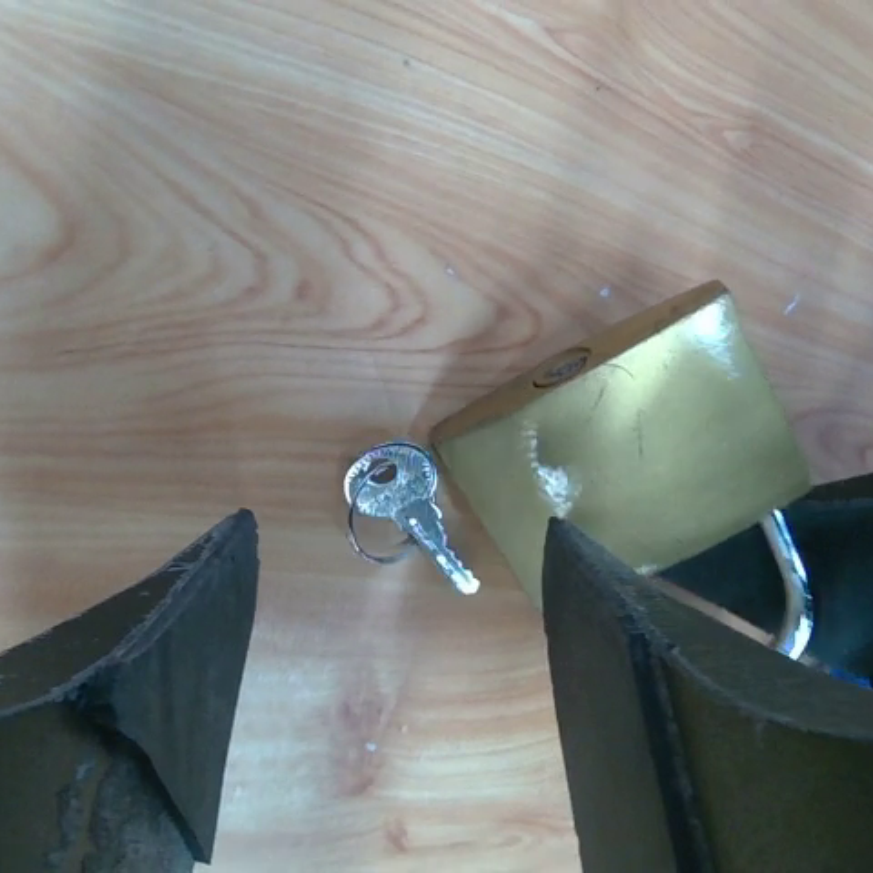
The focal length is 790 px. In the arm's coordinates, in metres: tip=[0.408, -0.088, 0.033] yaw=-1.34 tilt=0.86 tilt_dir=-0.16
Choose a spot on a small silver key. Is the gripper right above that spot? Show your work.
Small silver key: pixel (390, 481)
Where the gripper would land: (362, 516)
Offset right in the image: about 0.006 m
Offset up in the image: about 0.007 m
Image right, in the arm's axes = (cos(yaw), sin(yaw)) = (cos(-1.34), sin(-1.34)) = (0.229, -0.973)
Image up, in the arm's axes = (-sin(yaw), cos(yaw)) = (0.973, 0.229)
Move = offset right * image right + offset up * image up = 0.006 * (0.229, -0.973) + 0.007 * (0.973, 0.229) = (0.008, -0.004) m
Goal = tip + move = (0.408, -0.088) + (0.008, -0.004) = (0.416, -0.092) m
Distance to move = sqrt(0.008^2 + (-0.004)^2) = 0.009 m
Lined up (within 0.02 m)? 0.009 < 0.02, so yes
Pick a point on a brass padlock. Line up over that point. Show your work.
Brass padlock: pixel (632, 441)
Where the gripper would land: (362, 516)
Offset right in the image: about 0.049 m
Offset up in the image: about 0.017 m
Image right, in the arm's axes = (cos(yaw), sin(yaw)) = (cos(-1.34), sin(-1.34)) = (0.229, -0.973)
Image up, in the arm's axes = (-sin(yaw), cos(yaw)) = (0.973, 0.229)
Move = offset right * image right + offset up * image up = 0.049 * (0.229, -0.973) + 0.017 * (0.973, 0.229) = (0.028, -0.044) m
Goal = tip + move = (0.408, -0.088) + (0.028, -0.044) = (0.436, -0.132) m
Distance to move = sqrt(0.028^2 + (-0.044)^2) = 0.052 m
Already lined up (within 0.02 m)? 0.052 >= 0.02, so no
